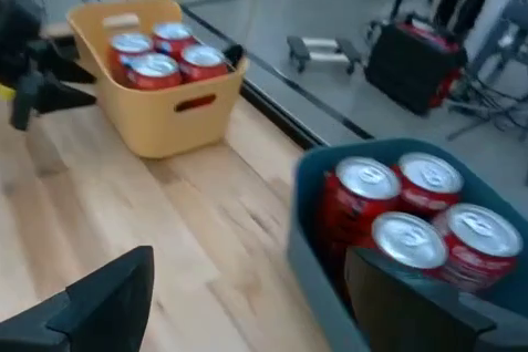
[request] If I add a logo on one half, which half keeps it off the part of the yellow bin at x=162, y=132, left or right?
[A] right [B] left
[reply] [A] right
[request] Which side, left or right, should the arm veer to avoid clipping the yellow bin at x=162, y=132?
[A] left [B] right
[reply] [B] right
